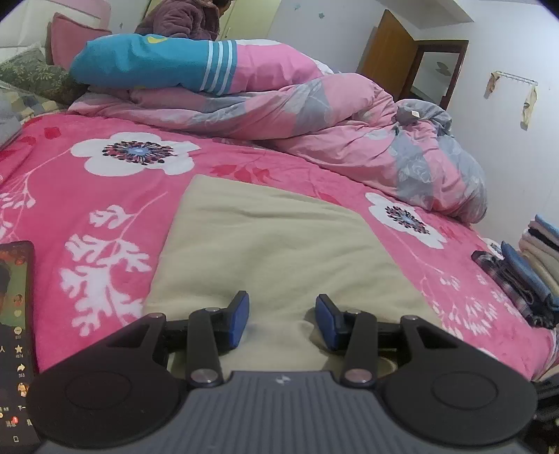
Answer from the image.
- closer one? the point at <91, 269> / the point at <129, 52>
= point at <91, 269>
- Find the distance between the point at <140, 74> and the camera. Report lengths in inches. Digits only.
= 18.5
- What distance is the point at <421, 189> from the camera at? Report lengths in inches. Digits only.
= 28.0
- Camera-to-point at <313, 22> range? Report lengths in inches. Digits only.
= 78.3
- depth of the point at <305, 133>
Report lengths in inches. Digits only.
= 28.1
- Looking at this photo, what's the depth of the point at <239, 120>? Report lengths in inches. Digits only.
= 22.9
